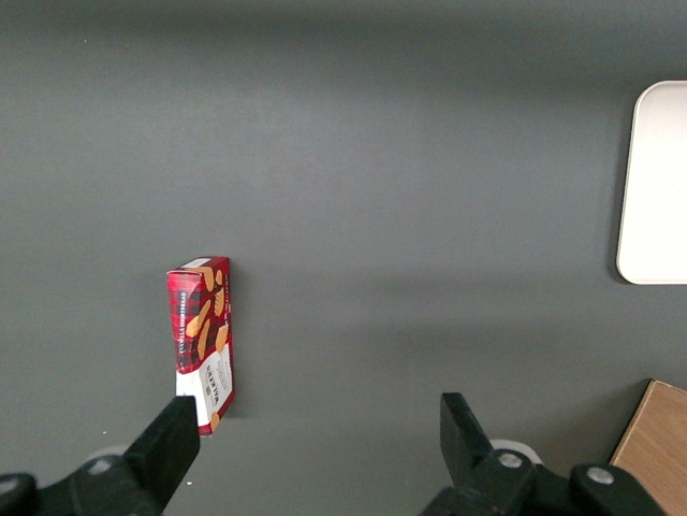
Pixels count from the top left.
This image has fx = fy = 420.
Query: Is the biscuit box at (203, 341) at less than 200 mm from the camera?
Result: No.
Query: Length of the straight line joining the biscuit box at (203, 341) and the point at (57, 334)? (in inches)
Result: 9.3 in.
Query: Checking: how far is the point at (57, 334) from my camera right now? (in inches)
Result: 21.6 in.
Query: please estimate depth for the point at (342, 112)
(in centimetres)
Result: 51.3 cm.
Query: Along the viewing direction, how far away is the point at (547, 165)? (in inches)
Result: 20.8 in.
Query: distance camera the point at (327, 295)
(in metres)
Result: 0.550 m.
